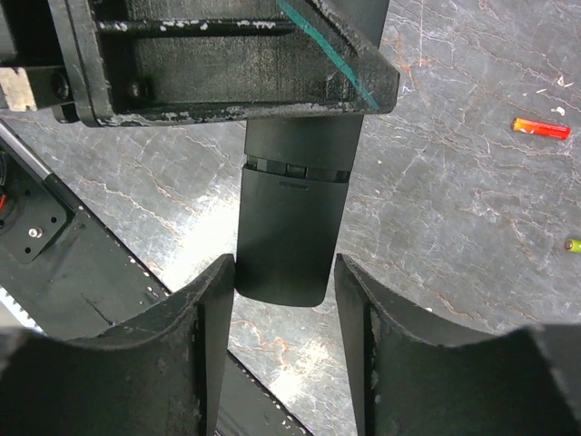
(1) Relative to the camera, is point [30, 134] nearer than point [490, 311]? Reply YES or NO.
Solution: NO
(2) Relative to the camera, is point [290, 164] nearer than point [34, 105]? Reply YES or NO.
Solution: NO
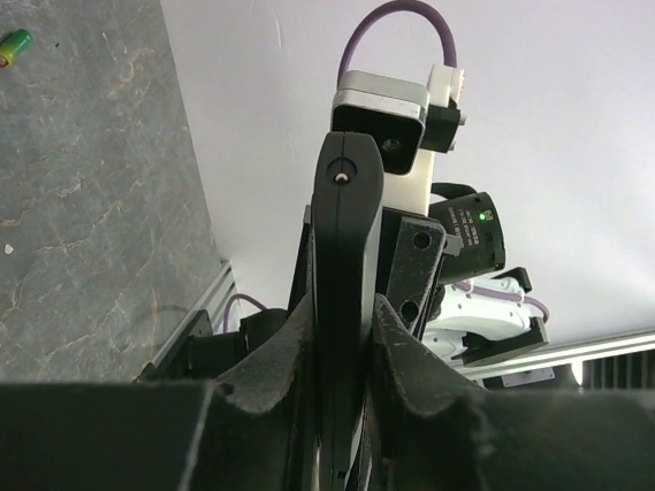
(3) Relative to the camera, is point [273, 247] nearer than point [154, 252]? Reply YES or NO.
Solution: NO
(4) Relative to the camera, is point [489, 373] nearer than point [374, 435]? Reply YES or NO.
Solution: NO
